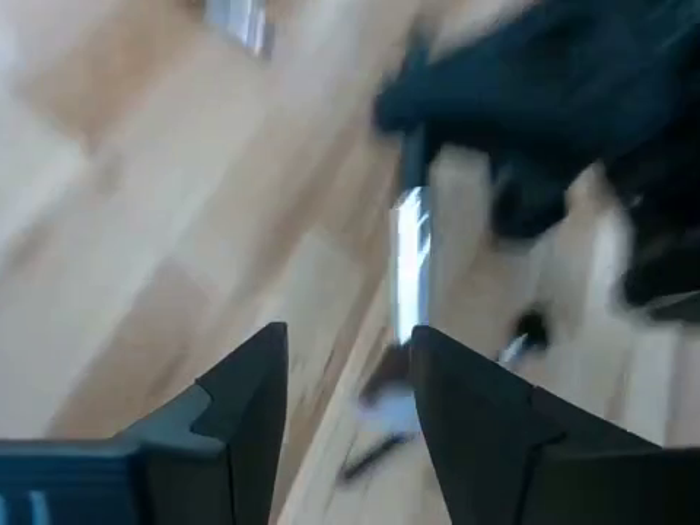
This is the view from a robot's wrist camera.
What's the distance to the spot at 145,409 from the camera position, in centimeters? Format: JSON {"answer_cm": 16.1}
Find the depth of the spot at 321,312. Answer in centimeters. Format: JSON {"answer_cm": 20.5}
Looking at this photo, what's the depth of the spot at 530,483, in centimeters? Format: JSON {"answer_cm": 6.2}
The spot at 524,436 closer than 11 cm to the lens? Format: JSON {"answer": true}
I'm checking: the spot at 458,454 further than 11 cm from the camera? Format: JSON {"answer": false}
